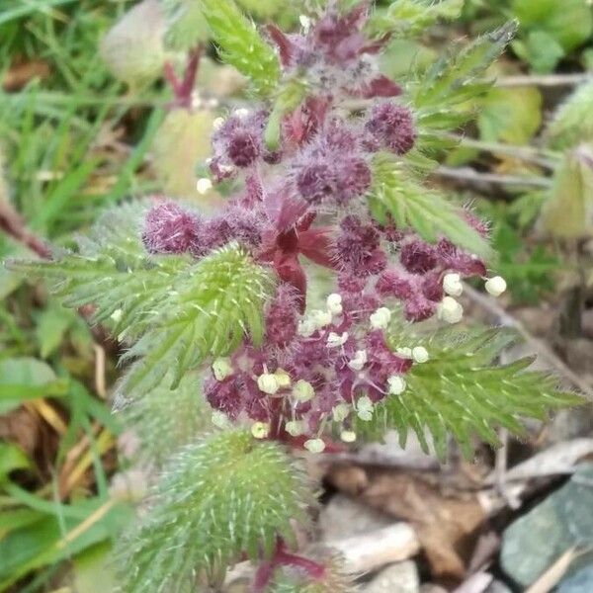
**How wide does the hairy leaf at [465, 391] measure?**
about 0.014 metres

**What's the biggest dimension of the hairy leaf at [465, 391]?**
about 0.026 metres

